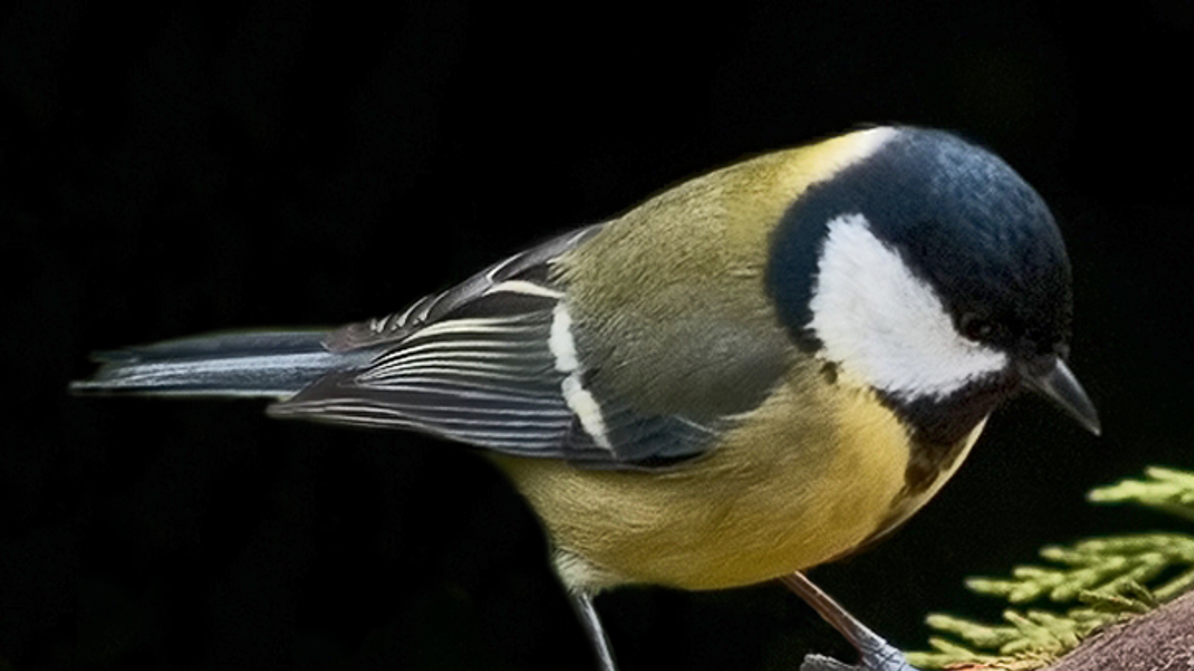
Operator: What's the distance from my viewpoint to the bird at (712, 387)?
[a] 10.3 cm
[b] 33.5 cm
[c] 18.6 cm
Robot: [b] 33.5 cm
